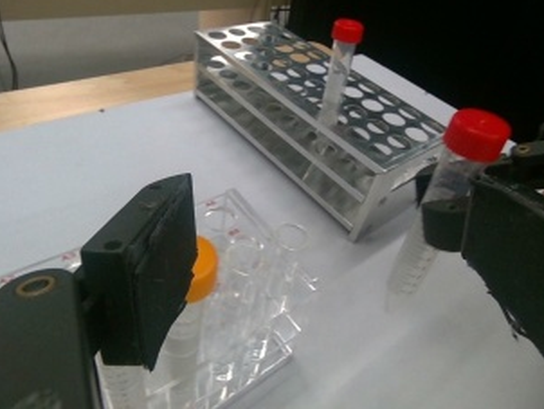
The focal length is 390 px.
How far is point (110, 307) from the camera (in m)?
0.07
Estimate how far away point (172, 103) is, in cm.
41.2
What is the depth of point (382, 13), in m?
1.20
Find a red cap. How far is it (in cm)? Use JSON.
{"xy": [476, 134], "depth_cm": 13.7}
